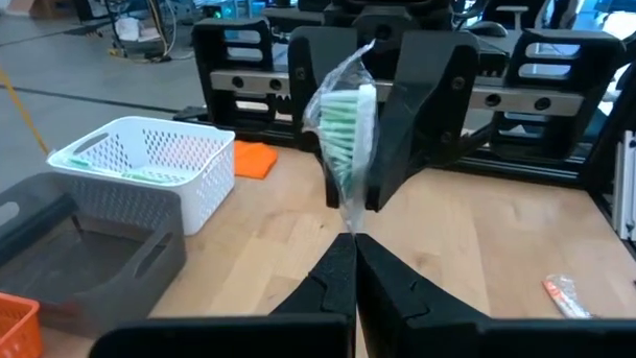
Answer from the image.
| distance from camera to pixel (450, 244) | 422 mm. |
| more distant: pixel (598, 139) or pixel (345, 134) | Pixel (598, 139). |
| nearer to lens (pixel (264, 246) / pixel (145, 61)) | Pixel (264, 246). |
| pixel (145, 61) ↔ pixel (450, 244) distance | 4383 mm. |
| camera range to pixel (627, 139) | 459 mm. |
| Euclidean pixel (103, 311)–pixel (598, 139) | 648 mm. |
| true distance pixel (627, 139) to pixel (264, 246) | 512 mm. |
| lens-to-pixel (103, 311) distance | 278 mm. |
